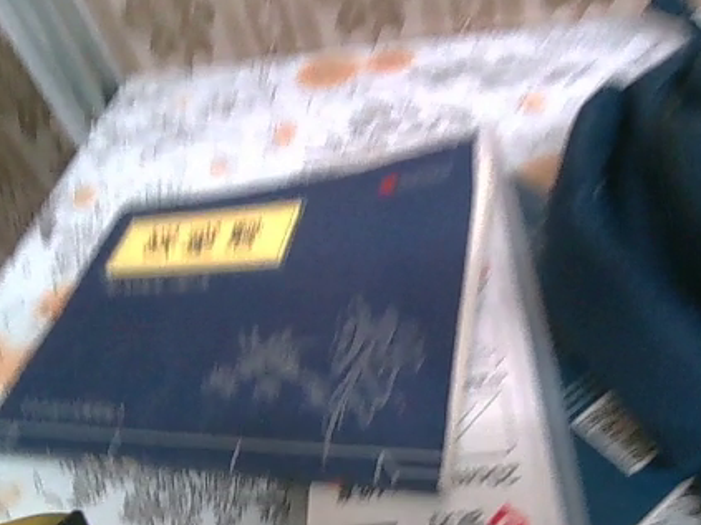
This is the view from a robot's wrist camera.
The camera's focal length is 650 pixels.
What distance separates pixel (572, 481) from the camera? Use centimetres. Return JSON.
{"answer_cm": 18.1}
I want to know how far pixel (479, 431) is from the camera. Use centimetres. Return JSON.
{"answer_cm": 19.5}
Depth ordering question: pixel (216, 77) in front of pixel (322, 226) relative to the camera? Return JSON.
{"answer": false}
